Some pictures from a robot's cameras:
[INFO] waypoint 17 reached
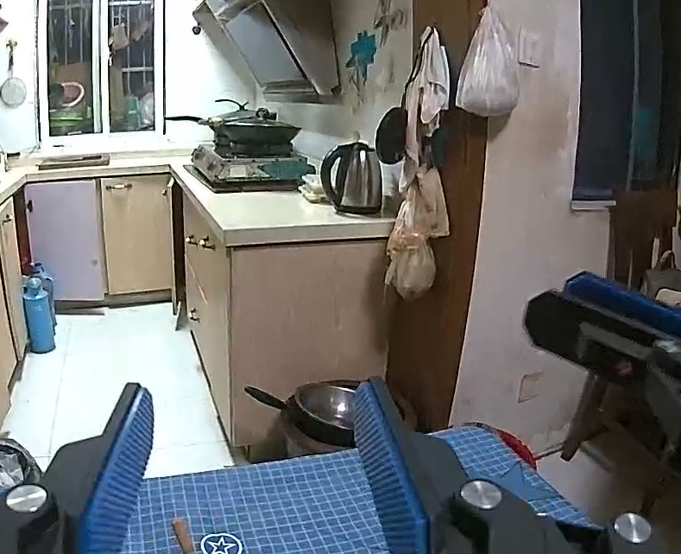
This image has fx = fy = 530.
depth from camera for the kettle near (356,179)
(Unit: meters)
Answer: About 1.60 meters.
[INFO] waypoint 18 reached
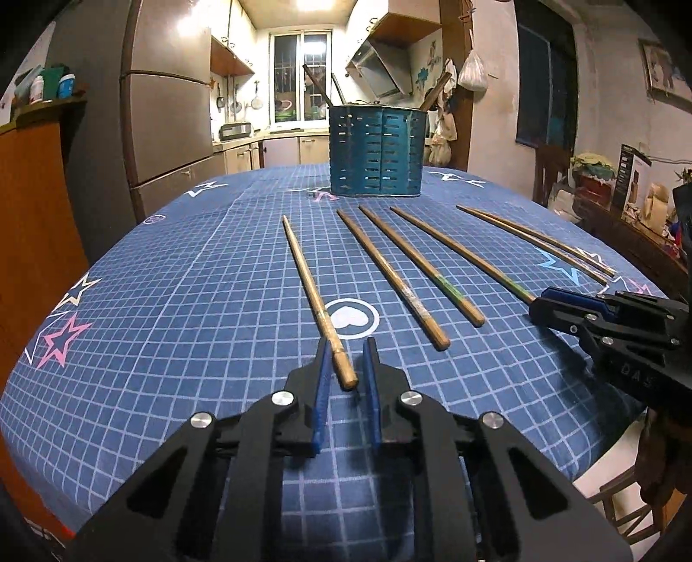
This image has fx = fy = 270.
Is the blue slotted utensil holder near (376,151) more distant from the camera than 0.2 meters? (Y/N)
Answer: Y.
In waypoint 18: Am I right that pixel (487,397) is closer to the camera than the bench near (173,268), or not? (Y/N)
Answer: Y.
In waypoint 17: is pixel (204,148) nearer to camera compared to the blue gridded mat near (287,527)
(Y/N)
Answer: N.
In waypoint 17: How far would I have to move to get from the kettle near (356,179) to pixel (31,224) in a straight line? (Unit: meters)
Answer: About 1.85 meters.
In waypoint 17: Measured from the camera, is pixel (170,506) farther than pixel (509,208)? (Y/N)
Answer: N.
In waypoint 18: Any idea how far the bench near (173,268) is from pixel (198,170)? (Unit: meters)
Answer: About 0.90 meters.
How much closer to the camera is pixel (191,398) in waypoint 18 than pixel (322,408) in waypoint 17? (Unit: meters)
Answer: 1.42 meters.
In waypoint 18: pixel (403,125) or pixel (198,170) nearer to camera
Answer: Pixel (403,125).
